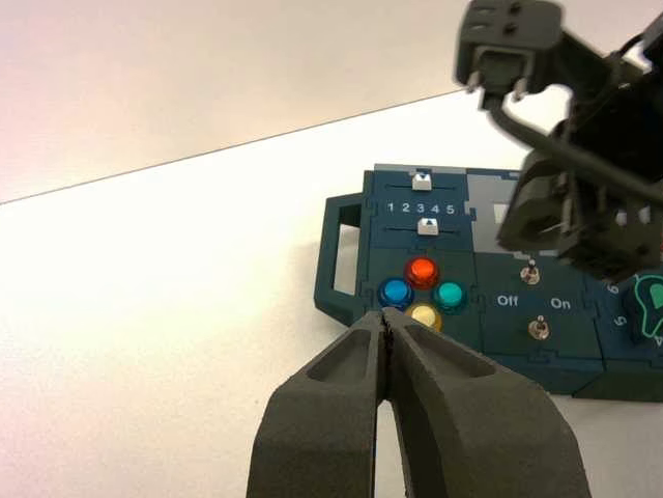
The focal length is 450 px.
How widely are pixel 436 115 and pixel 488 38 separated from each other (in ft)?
1.55

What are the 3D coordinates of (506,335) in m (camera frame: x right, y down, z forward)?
(0.148, 0.073, 0.373)

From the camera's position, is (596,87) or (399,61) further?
(399,61)

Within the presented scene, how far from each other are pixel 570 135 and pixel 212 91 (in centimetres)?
44.4

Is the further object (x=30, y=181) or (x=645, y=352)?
(x=30, y=181)

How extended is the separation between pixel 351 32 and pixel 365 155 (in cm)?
15.3

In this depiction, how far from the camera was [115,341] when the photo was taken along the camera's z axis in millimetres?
484

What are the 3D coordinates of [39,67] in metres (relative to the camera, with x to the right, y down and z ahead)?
(-0.303, -0.189, 0.479)

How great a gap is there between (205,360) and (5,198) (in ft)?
1.19

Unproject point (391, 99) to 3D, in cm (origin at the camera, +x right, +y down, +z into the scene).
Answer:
(8.7, -21.7, 64.7)

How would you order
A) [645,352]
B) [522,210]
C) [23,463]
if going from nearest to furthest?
[522,210] → [645,352] → [23,463]

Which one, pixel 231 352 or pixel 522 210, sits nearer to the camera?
pixel 522 210

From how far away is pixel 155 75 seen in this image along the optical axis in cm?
52.0

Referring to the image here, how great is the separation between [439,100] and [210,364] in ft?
1.61

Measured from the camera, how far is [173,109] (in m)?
0.56

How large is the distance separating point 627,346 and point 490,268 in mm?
128

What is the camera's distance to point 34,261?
0.55 m

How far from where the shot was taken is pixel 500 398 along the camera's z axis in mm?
78

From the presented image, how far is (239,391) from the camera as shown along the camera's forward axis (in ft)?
1.47

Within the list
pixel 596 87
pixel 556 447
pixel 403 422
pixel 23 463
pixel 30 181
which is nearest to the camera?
pixel 556 447

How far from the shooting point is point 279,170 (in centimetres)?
60.6

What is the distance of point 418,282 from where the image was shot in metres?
0.40

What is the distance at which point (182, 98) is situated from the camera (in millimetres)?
551
